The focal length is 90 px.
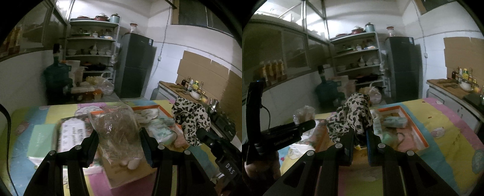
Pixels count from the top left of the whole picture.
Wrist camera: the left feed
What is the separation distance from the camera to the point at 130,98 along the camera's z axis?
227.7cm

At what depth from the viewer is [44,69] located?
61.8 cm

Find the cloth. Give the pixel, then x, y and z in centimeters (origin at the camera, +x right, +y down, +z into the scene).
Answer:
(190,119), at (11.5, 2.3, 11.8)

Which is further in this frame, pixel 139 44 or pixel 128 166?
pixel 139 44

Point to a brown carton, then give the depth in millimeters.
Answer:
[129, 173], 166 millimeters

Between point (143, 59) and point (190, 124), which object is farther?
point (143, 59)

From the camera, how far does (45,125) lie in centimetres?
16.1

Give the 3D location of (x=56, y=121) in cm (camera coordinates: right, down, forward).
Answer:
(-21.6, 5.7, 25.9)

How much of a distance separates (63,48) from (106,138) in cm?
188.4

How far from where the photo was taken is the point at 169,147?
0.234 metres

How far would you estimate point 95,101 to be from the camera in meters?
0.948

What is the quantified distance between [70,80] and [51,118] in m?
0.916

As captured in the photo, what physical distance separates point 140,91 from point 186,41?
5.330 feet

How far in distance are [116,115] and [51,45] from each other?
4.865 feet

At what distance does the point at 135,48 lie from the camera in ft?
5.120

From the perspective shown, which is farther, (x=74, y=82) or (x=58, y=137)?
(x=74, y=82)

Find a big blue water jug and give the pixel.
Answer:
(57, 78)

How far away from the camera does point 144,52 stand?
1.672m

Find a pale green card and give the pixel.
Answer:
(40, 138)

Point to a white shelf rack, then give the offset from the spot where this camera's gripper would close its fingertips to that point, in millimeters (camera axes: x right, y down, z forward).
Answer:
(92, 46), offset (-593, -1279, 1503)

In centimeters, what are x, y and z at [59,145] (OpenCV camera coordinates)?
(-12.0, 8.0, 14.3)

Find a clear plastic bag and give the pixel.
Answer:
[117, 128]

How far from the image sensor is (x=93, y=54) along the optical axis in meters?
1.555
